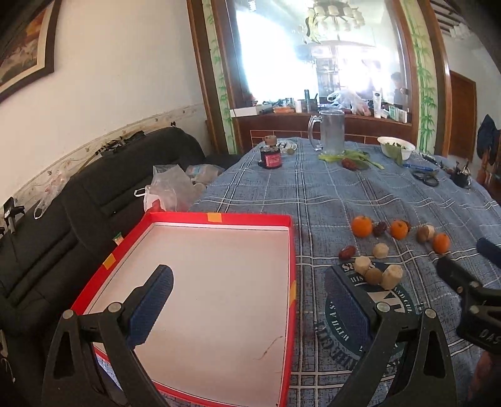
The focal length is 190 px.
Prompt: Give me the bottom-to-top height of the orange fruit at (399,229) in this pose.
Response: 0.024 m

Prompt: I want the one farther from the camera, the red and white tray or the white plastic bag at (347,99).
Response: the white plastic bag

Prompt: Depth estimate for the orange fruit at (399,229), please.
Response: 0.231 m

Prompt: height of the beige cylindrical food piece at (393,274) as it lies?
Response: 0.022 m

